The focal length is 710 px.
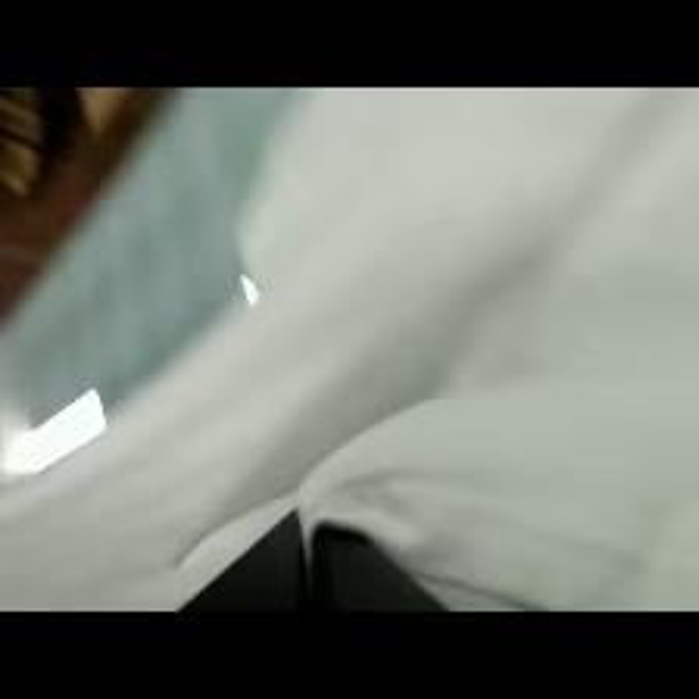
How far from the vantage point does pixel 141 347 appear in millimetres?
512

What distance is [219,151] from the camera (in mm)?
442

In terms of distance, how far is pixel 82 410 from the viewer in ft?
1.872

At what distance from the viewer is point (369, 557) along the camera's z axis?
0.158m

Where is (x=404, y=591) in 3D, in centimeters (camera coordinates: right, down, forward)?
(2.0, 4.0, 14.0)

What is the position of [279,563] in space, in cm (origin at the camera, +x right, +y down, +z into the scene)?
(-0.5, 3.8, 15.4)

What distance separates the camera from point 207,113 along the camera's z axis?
0.452 meters

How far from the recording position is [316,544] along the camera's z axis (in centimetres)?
17.3

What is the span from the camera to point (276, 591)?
140 millimetres

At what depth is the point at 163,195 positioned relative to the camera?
49.1 cm

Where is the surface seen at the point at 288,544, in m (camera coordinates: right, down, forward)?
(-0.003, 0.036, 0.166)

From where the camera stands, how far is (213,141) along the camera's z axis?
447 mm
